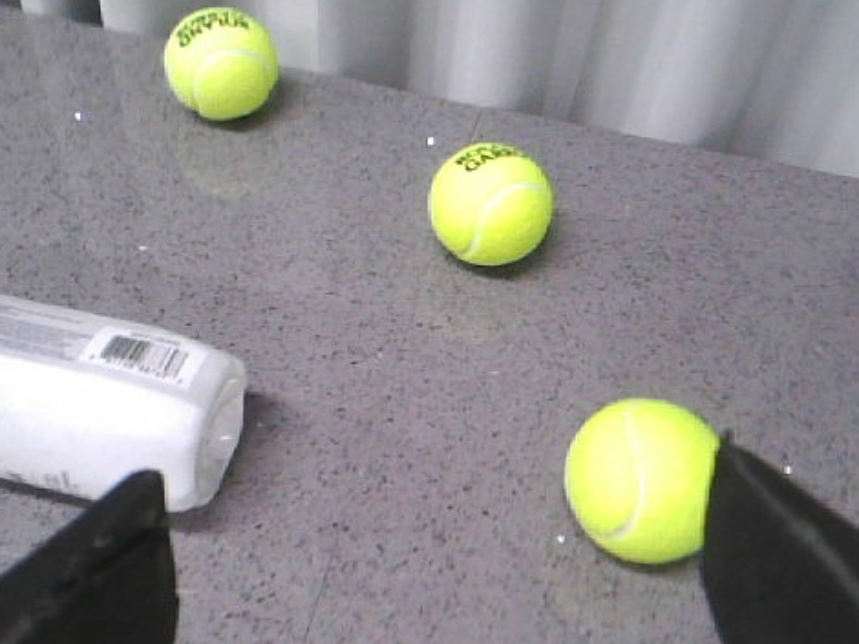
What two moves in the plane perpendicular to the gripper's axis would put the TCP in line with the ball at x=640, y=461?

right by 8.3 cm, down by 11.9 cm

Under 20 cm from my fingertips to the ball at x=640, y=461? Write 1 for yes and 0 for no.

0

